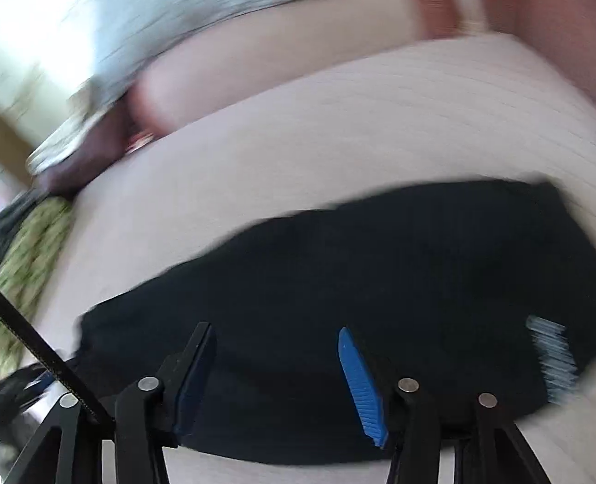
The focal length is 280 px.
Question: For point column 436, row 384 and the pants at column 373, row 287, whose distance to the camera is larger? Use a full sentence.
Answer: Between point column 436, row 384 and the pants at column 373, row 287, the more distant from the lens is the pants at column 373, row 287.

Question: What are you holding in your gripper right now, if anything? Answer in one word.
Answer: Nothing

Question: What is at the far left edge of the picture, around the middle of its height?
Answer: It is a light green, textured piece of fabric.

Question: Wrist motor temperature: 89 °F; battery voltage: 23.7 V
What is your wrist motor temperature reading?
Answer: 89 °F

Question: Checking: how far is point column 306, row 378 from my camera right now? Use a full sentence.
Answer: The camera is separated from point column 306, row 378 by 16.0 centimeters.

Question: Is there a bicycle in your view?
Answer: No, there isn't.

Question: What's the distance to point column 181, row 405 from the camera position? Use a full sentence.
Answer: Point column 181, row 405 is at a depth of 6.3 centimeters.

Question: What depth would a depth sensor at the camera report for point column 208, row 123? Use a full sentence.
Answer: Along the camera's viewing axis, point column 208, row 123 is 51.6 centimeters out.

